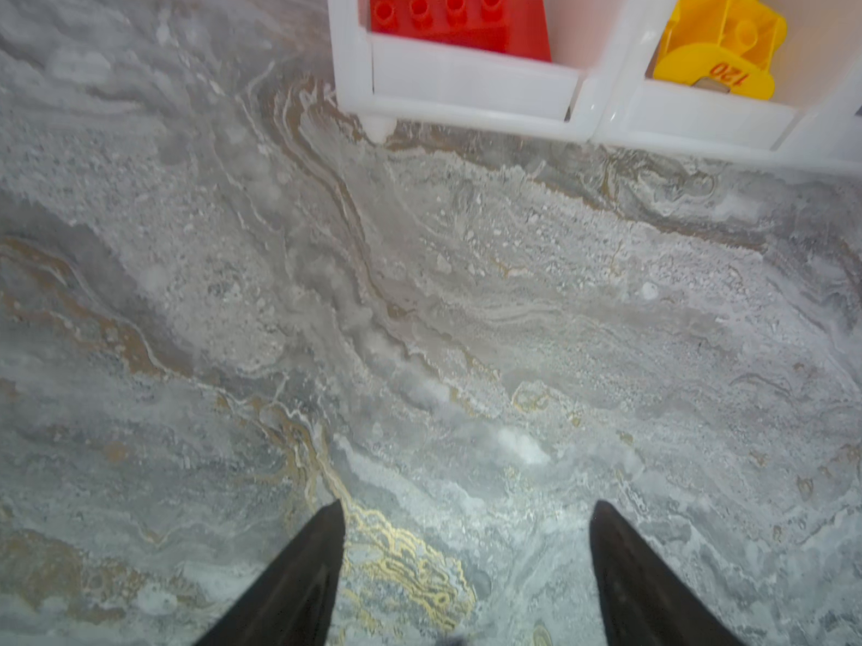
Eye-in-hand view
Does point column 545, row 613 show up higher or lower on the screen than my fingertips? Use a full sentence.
Point column 545, row 613 is lower in the picture.
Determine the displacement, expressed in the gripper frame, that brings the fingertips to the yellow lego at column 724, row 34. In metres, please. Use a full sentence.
Getting the fingertips onto the yellow lego at column 724, row 34 requires moving 0.132 m right, 0.122 m up and 0.161 m forward.
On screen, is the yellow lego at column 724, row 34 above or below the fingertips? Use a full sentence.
In the shot, the yellow lego at column 724, row 34 is above the fingertips.
